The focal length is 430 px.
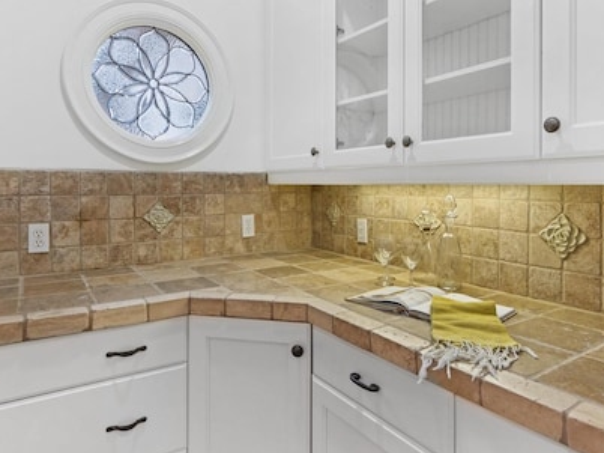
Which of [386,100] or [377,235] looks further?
[377,235]

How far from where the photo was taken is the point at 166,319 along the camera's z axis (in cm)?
133

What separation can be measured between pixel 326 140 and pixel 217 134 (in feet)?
1.88

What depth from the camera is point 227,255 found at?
2.02m

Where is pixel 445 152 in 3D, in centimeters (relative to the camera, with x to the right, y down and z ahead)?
(41, -21, 119)

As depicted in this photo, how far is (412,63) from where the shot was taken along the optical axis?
1.25 metres

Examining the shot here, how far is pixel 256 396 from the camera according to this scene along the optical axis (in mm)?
1369

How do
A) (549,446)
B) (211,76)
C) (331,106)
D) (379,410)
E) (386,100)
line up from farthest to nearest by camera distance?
(211,76)
(331,106)
(386,100)
(379,410)
(549,446)

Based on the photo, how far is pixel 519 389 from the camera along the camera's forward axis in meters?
0.75

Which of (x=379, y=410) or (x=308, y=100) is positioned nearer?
(x=379, y=410)

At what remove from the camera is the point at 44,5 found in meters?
1.58

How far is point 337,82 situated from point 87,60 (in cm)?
98

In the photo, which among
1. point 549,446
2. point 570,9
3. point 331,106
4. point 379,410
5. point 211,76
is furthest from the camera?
point 211,76

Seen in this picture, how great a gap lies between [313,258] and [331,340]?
80cm

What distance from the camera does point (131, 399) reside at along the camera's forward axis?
4.26 feet

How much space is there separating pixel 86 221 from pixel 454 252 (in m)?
1.39

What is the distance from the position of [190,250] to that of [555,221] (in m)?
1.42

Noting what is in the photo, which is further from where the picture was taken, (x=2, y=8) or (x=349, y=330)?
(x=2, y=8)

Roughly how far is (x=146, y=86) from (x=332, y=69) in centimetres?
82

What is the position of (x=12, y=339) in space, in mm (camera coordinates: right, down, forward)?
(-721, 276, 1114)

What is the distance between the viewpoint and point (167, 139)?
1864 mm

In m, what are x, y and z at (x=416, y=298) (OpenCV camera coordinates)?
(0.33, 0.20, 1.24)

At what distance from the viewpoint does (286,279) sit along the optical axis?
1.58 meters
